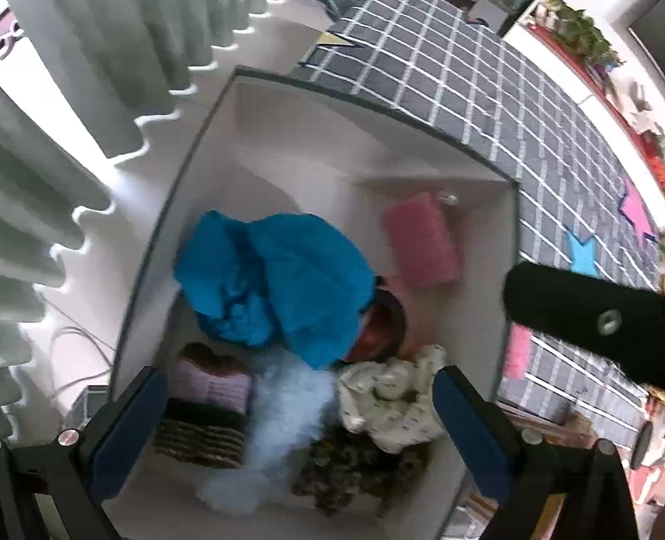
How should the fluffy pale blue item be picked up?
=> Gently, without pulling its fibres
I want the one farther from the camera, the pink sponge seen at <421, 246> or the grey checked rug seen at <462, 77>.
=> The grey checked rug
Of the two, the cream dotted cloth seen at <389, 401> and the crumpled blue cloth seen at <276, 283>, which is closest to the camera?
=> The crumpled blue cloth
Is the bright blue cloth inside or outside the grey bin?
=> Inside
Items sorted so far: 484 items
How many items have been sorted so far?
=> 484 items
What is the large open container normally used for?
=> Storing things
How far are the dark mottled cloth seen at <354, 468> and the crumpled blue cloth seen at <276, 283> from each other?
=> 13.4 cm
